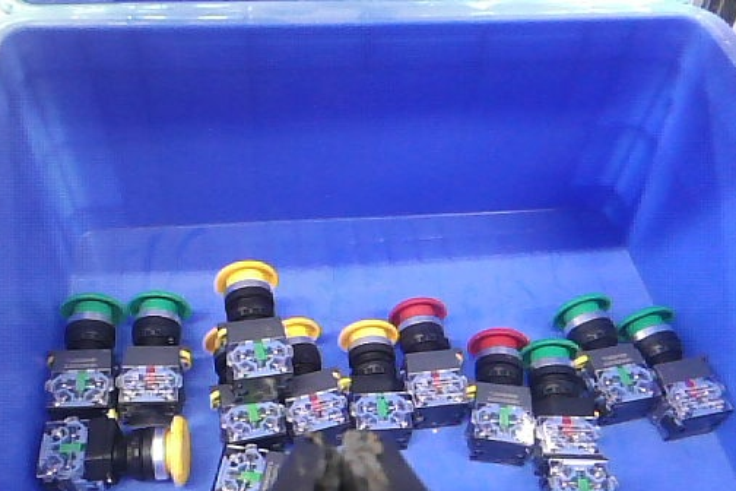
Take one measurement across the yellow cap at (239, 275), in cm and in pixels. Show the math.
True size ≈ 3.6 cm
Opposite edges: (215, 279), (274, 271)
Size in pixels = √((274 − 215)² + (279 − 271)²) = 60 px
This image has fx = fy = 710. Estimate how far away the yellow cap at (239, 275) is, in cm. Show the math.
Distance from the camera = focal length × true size ÷ size in pixels = 710 × 3.6 ÷ 60 = 42.6 cm
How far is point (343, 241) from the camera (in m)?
0.52
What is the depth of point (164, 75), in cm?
42.3
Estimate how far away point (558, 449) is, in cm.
39.8
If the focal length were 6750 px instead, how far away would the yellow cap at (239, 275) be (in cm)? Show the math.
Distance from the camera = focal length × true size ÷ size in pixels = 6750 × 3.6 ÷ 60 = 405.0 cm
